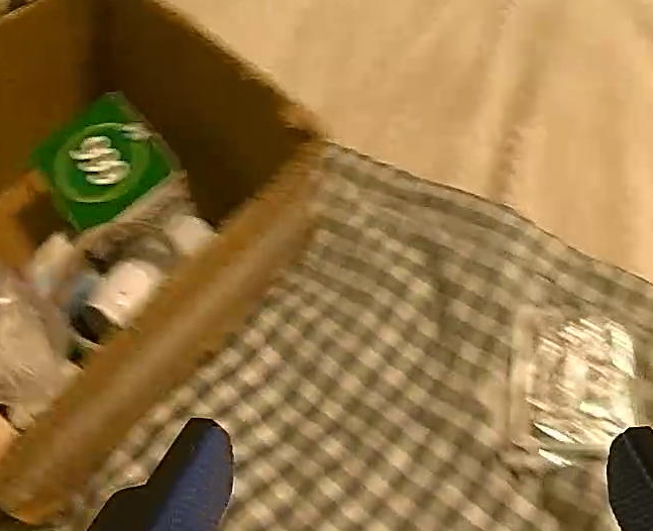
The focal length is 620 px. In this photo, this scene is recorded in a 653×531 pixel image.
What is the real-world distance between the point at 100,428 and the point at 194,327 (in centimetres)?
7.6

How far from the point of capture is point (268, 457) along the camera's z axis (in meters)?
0.336

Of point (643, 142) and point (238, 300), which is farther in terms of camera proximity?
point (643, 142)

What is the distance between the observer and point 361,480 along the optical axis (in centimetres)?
32.2

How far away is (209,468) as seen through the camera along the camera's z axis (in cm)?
10.8

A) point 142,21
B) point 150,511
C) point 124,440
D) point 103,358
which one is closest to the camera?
point 150,511

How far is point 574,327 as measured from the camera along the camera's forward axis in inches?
13.18

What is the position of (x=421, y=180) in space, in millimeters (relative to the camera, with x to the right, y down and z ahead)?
(69, -63, 450)

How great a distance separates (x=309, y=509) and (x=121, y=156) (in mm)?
238

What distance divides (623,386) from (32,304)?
12.91 inches

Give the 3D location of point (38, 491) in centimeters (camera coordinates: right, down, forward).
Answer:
(-15.0, 11.2, 27.9)

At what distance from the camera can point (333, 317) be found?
0.398m

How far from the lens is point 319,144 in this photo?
336mm

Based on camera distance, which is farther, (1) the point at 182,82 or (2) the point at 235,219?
(1) the point at 182,82

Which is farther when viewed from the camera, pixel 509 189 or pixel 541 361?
pixel 509 189

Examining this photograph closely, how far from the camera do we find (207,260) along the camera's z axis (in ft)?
0.993

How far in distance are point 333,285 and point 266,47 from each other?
30.2cm

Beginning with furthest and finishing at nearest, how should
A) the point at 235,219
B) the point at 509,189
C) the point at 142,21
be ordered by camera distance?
the point at 509,189 → the point at 142,21 → the point at 235,219

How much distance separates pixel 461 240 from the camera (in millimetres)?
398

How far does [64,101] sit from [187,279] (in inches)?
9.46

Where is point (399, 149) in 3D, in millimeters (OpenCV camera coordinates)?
(57, -92, 489)

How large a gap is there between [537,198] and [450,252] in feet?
0.267

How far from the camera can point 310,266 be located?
17.16 inches
